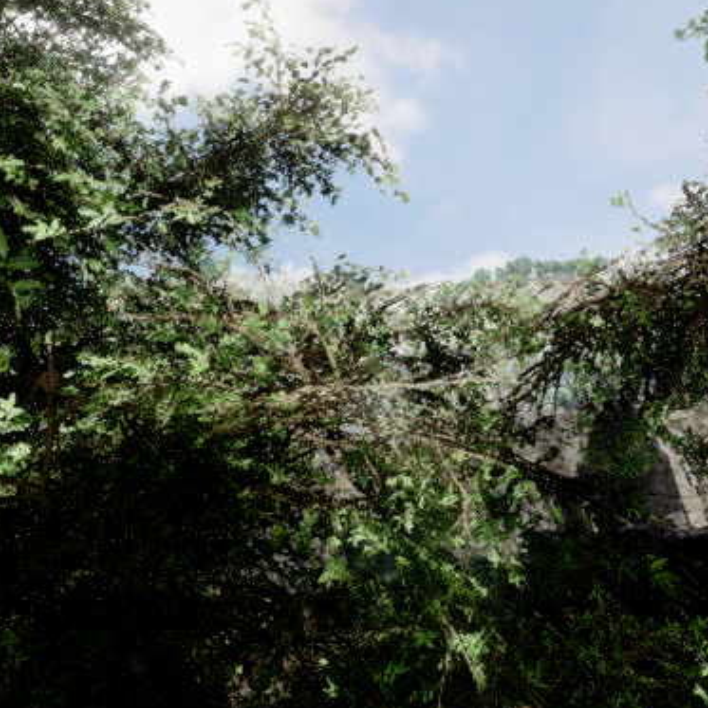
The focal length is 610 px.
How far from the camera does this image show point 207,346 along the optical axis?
16.8ft

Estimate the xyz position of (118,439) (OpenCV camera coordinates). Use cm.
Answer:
(-93, 33, 241)

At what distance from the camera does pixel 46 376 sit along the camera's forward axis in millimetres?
1382

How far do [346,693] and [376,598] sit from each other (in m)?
5.13

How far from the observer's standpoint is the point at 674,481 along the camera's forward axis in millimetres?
22991

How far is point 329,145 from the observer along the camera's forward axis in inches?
255

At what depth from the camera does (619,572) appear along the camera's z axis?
261cm

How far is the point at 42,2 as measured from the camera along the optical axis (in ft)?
18.1

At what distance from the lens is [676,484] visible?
75.2ft

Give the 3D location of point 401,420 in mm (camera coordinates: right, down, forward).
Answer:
(240, 333, 3158)

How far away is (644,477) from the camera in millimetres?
25365

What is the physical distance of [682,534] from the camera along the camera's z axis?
867 centimetres

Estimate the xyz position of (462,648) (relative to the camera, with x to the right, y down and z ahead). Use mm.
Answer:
(472, 1284, 2777)
